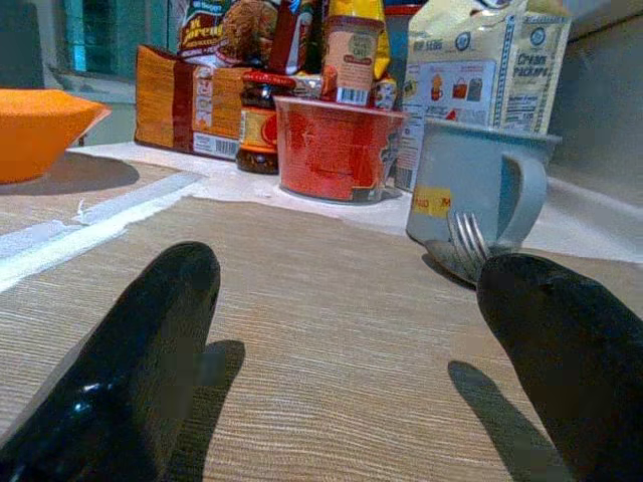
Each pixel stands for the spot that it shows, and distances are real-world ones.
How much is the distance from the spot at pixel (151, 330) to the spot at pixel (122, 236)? About 16.8 cm, straight-line.
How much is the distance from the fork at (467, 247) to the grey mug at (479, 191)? About 3.4 cm, straight-line.
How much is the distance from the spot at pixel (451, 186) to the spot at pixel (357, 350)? About 13.8 cm, straight-line.
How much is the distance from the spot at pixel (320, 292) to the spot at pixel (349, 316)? About 2.2 cm, straight-line.
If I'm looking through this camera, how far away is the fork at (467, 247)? About 22.1 cm.
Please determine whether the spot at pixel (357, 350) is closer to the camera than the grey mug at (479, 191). Yes
